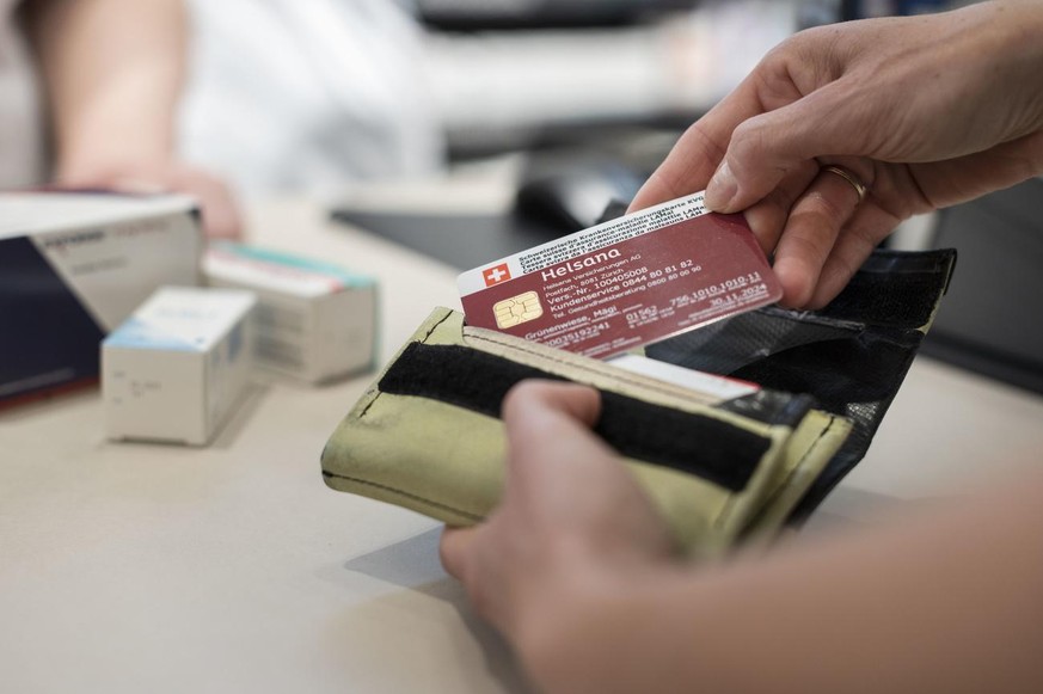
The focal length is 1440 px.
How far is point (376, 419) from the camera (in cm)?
41.6
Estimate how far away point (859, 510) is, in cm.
48.6
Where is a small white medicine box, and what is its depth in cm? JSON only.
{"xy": [178, 364], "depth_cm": 50.1}
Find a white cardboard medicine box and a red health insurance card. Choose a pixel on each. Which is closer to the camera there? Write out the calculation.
White cardboard medicine box: at (301, 309), depth ≈ 55.4 cm
Red health insurance card: at (625, 281), depth ≈ 45.3 cm
Compare the depths: 45.3 < 55.4
Answer: red health insurance card
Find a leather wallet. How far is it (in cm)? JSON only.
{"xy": [657, 422], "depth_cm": 39.2}
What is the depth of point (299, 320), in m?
0.558
